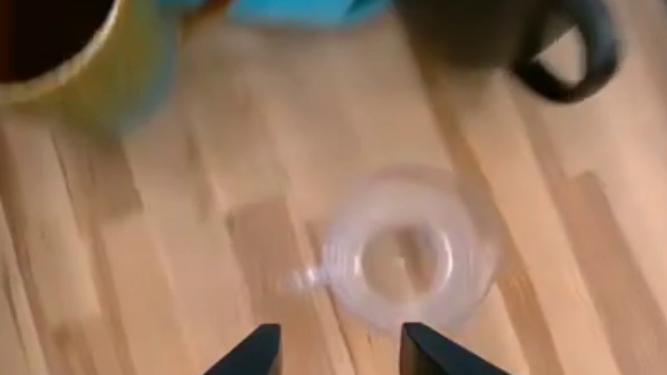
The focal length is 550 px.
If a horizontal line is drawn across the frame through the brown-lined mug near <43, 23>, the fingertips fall below it.
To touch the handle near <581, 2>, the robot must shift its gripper 0.106 meters to the right, 0.072 meters up and 0.150 meters forward.
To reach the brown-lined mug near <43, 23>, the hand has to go left.
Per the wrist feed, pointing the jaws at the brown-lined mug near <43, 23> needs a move up.
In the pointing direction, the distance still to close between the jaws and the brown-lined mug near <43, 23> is 0.226 meters.
